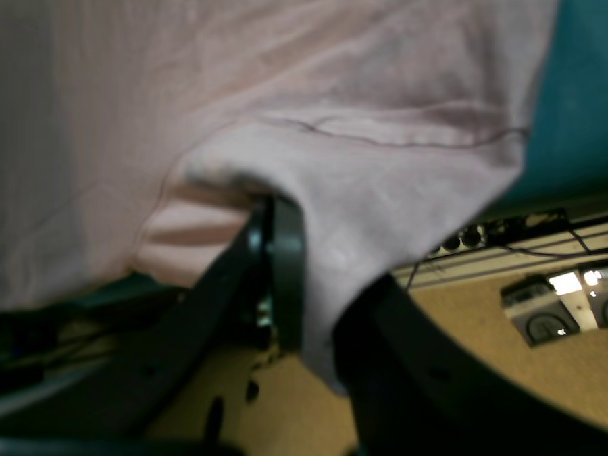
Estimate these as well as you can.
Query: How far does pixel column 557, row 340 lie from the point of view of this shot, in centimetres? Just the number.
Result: 73.7
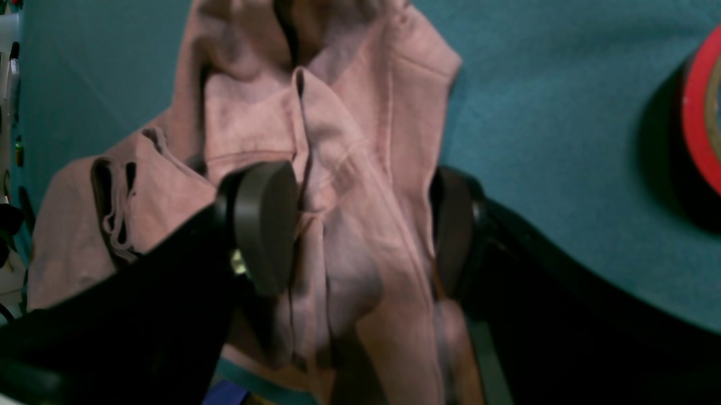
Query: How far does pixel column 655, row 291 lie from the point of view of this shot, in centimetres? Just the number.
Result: 8.5
